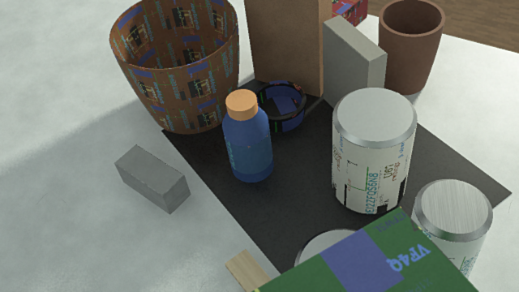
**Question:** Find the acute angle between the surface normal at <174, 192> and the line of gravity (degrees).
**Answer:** 90

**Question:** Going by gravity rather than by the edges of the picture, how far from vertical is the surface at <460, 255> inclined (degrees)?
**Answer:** 0

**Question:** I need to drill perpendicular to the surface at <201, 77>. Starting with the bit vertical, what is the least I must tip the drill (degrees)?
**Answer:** 85

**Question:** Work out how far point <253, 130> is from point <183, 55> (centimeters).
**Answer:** 21

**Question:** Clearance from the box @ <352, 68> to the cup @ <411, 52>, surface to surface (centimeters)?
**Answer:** 4

